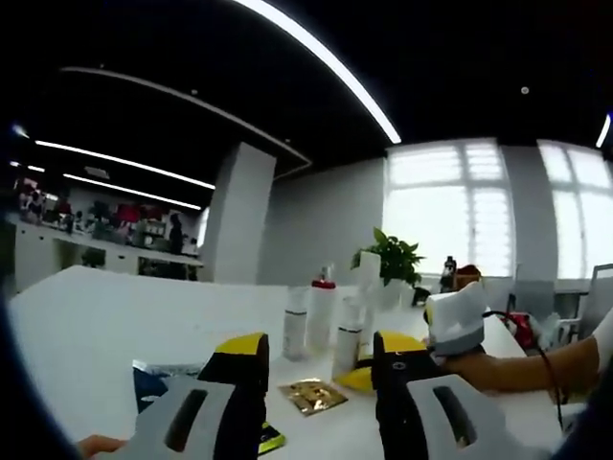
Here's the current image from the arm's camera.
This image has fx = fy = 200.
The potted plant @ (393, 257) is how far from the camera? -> Depth: 37.1 in.
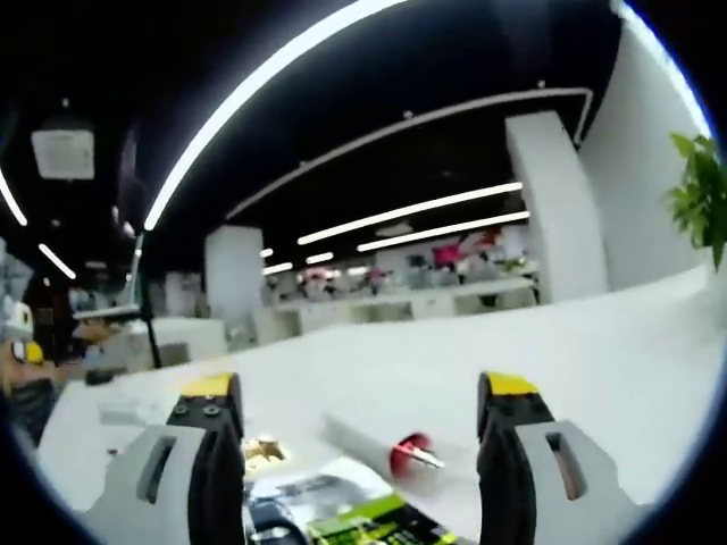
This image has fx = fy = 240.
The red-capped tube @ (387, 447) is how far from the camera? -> Depth: 6.2 in.
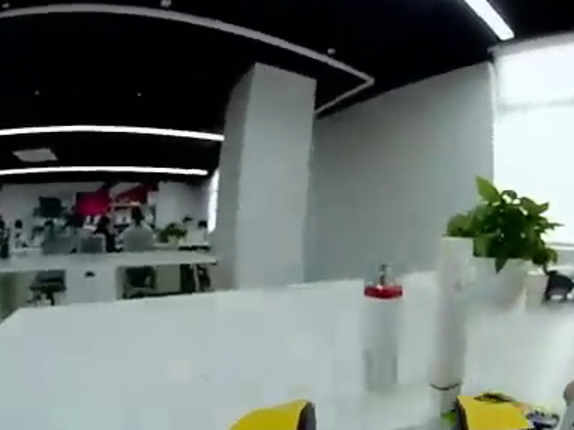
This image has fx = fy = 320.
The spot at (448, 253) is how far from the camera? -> Depth: 10.7 in.
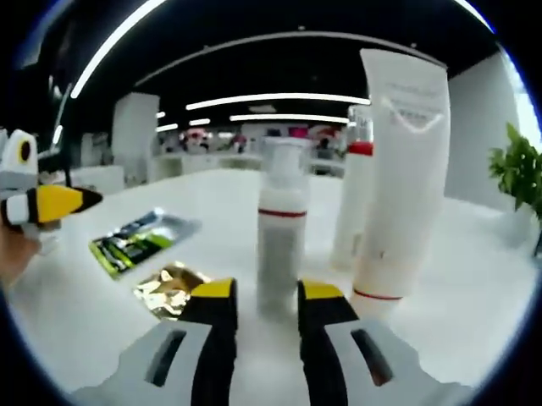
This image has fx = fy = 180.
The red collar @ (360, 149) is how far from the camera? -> Depth: 5.7 in.
